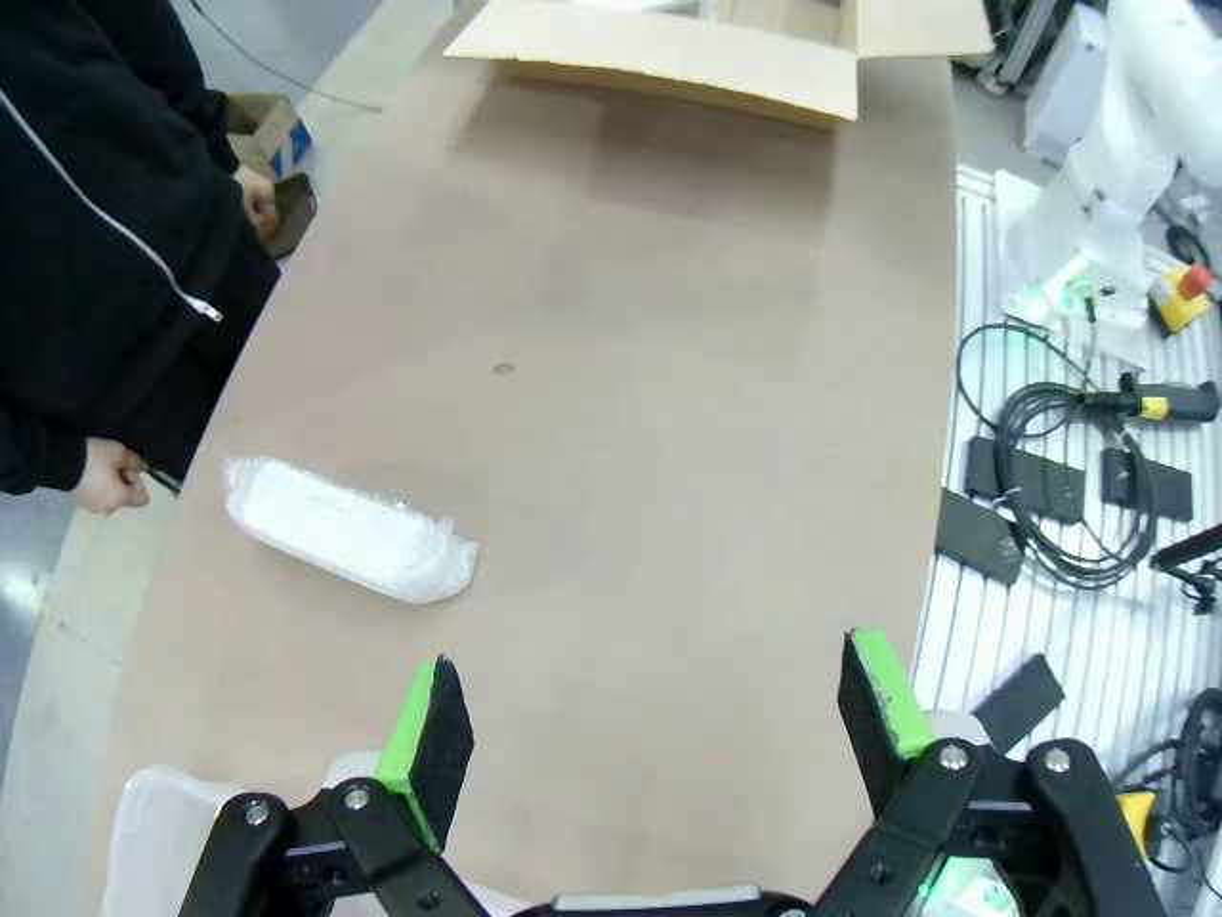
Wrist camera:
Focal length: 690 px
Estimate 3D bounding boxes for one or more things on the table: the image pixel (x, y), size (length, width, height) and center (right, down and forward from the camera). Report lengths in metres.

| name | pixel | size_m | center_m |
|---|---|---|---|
| bubble-wrapped white package | [382, 545] | [0.185, 0.057, 0.078] | [-0.186, 0.053, 0.458] |

